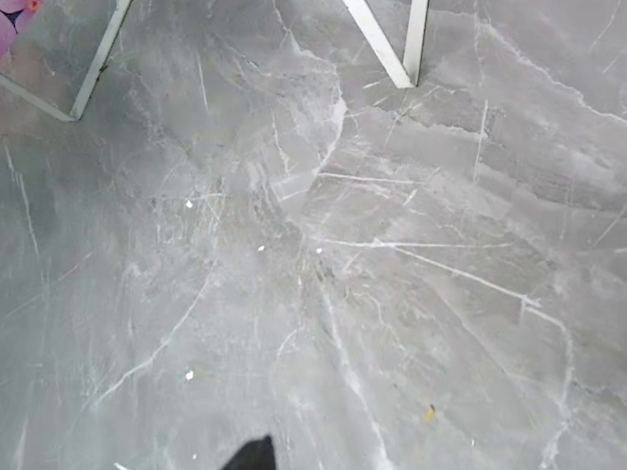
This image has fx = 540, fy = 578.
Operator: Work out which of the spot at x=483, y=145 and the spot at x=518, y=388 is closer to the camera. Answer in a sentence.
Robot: It's the spot at x=518, y=388.
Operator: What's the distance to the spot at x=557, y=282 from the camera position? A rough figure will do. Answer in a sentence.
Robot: The depth is 10 in.
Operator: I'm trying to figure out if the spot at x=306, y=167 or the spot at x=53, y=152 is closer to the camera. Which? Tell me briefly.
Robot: The spot at x=306, y=167, it seems.
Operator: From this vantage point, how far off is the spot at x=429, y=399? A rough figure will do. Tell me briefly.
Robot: 10 in.
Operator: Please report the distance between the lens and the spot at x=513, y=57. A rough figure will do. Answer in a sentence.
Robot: It's about 12 in away.
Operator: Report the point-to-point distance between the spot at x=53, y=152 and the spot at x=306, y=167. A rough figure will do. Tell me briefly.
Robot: About 9 in.
